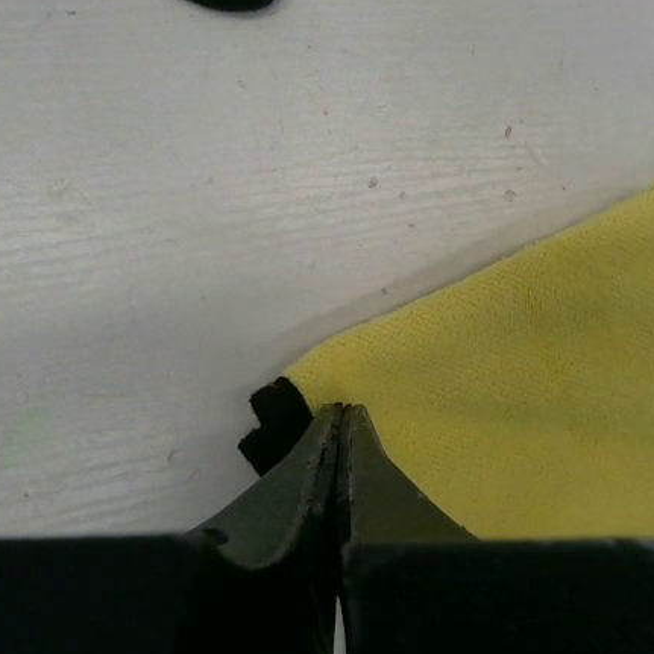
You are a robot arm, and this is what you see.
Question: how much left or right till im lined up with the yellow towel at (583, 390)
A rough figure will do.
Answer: right: 0.07 m

